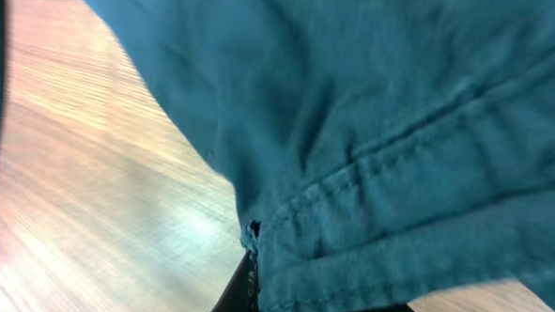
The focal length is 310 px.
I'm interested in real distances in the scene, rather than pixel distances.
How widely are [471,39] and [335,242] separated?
10.0 centimetres

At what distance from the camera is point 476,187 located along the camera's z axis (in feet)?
0.395

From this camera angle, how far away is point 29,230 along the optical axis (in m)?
0.317

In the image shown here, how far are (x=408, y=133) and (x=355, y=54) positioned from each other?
44 mm

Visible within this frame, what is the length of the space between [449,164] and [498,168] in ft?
0.055

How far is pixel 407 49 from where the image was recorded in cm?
13.0

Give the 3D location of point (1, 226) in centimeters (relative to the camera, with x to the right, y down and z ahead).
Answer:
(-32.5, 8.3, 35.3)

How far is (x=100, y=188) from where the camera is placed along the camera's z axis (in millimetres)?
245

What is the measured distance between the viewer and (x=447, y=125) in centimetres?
12.6

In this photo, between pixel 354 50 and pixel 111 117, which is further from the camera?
pixel 111 117

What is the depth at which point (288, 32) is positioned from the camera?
155mm

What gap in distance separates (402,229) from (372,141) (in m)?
0.040

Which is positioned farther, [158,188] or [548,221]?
[158,188]

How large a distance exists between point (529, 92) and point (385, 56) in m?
0.055

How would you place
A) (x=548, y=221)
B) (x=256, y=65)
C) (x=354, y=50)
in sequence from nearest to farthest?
1. (x=548, y=221)
2. (x=354, y=50)
3. (x=256, y=65)

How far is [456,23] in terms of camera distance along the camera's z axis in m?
0.120

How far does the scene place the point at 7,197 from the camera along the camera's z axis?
0.338 metres

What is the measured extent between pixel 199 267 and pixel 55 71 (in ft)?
0.721

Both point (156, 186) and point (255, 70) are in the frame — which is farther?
point (156, 186)

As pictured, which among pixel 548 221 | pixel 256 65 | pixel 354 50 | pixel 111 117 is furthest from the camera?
pixel 111 117

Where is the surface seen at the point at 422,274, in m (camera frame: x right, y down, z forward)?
(0.057, 0.047, 0.121)

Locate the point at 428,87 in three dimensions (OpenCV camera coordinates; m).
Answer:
(0.064, -0.029, 0.128)

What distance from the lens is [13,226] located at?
33.6cm
